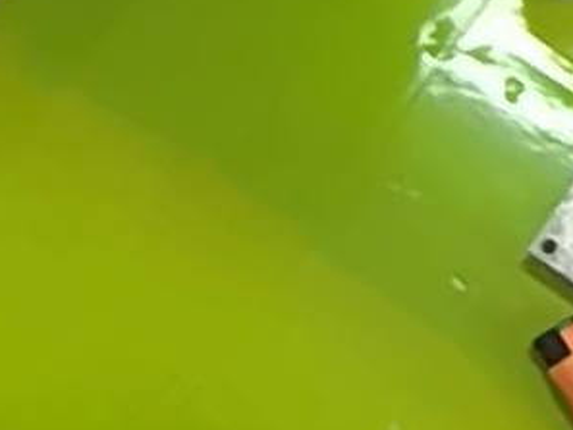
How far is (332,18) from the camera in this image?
503 mm

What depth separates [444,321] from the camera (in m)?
0.477

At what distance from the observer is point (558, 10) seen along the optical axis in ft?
1.750

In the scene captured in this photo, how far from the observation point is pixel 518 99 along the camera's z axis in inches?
19.14

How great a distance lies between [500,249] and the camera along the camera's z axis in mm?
475

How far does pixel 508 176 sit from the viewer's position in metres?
0.480

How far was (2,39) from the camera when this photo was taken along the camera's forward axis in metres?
0.510
